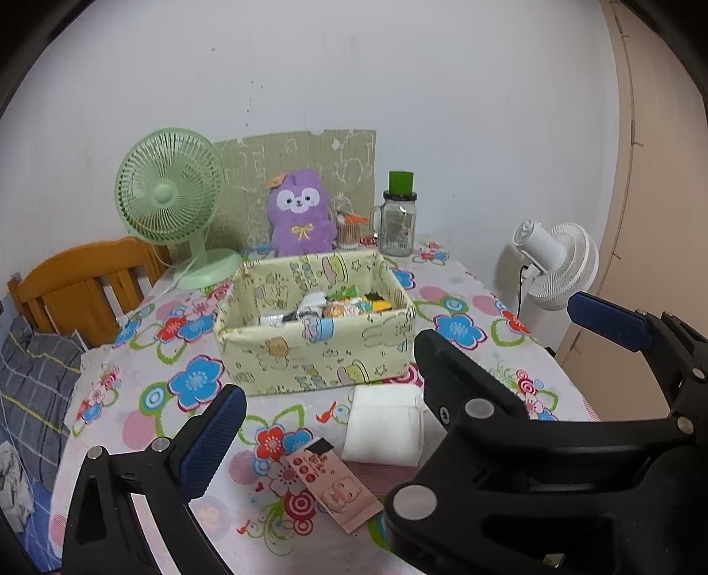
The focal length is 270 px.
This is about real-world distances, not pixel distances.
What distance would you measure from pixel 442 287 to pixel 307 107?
0.502 meters

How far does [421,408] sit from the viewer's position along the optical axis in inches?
9.92

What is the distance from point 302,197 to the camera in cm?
53.6

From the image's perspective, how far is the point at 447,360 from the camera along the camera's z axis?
8.0cm

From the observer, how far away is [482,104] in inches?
20.88

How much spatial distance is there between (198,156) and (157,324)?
0.981ft

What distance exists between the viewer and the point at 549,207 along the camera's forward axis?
0.745 meters

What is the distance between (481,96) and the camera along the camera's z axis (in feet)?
1.692

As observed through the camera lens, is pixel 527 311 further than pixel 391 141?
Yes

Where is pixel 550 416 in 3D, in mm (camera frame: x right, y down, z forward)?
(231, 128, 247)

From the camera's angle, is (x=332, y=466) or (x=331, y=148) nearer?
(x=332, y=466)

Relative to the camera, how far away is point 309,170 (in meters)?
0.568

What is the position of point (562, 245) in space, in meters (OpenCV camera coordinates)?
(0.604, -0.189, 0.620)

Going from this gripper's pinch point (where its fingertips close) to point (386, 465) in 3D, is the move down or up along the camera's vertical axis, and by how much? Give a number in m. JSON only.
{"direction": "down", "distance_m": 0.109}

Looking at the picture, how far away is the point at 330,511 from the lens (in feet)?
0.595

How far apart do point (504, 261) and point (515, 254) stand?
0.172 feet

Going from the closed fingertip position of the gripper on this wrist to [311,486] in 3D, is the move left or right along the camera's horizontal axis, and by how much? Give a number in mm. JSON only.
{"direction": "left", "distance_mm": 40}

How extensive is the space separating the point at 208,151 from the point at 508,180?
2.599 ft

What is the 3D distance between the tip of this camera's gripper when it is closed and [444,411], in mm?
66

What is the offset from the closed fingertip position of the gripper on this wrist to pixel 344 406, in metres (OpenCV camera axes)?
(-0.014, 0.070, 0.151)

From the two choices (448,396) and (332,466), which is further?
(332,466)

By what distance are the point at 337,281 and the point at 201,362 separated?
22.7 cm

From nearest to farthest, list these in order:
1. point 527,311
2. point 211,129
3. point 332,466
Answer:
point 332,466 → point 211,129 → point 527,311

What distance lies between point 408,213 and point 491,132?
0.405 meters

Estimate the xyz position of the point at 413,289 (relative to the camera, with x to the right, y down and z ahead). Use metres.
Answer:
(0.102, -0.035, 0.482)

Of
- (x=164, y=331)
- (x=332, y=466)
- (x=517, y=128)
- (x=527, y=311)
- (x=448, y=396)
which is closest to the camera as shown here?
(x=448, y=396)

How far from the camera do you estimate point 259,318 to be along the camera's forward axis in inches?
15.14
